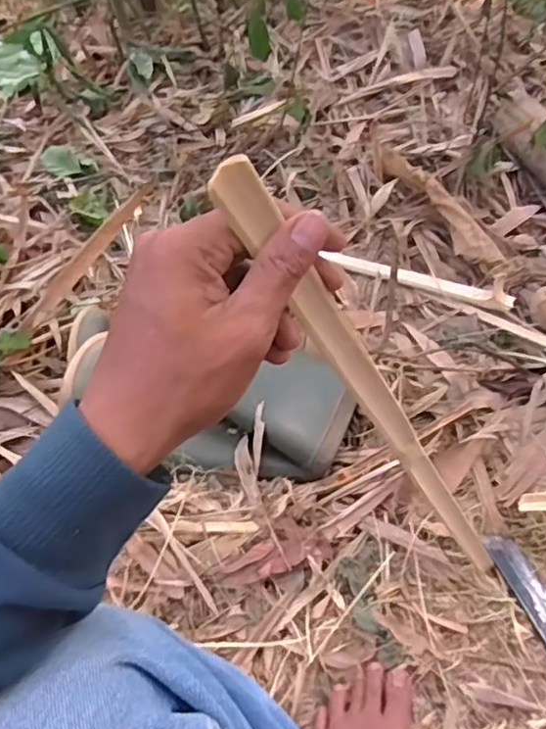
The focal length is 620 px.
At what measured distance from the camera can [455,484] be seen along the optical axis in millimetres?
777

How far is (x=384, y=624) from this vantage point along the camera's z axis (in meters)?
0.682

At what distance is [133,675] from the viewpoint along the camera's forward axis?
0.277m

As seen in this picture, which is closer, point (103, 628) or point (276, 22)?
point (103, 628)

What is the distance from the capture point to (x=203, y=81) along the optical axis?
131.4 centimetres

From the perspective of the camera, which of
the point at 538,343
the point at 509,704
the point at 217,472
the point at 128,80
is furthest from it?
the point at 128,80

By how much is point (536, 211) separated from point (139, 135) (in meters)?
0.763

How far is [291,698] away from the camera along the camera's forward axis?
2.092 feet

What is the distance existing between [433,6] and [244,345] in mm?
1482

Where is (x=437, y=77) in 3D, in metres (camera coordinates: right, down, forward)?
(0.333, -0.579, 1.230)

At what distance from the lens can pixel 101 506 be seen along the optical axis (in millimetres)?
249

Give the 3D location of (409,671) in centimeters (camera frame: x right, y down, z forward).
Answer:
(14.1, 31.5, 65.5)

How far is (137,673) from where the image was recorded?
279 millimetres

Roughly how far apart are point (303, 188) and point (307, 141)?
0.411 ft

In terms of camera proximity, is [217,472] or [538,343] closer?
[217,472]

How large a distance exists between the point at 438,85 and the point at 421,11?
291 mm

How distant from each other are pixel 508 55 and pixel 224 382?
4.487ft

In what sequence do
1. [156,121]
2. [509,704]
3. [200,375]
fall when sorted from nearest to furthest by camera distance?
1. [200,375]
2. [509,704]
3. [156,121]

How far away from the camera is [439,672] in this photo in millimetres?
654

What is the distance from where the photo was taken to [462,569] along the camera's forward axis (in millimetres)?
738

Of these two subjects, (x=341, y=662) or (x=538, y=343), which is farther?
(x=538, y=343)

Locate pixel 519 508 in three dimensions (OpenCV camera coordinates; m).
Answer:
(0.293, 0.170, 0.745)

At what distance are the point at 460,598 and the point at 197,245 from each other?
61.3 cm
